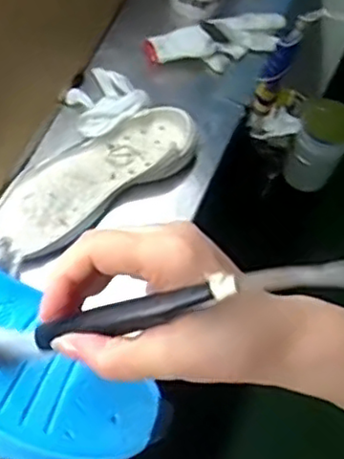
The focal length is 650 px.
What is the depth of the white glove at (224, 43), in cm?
87.2
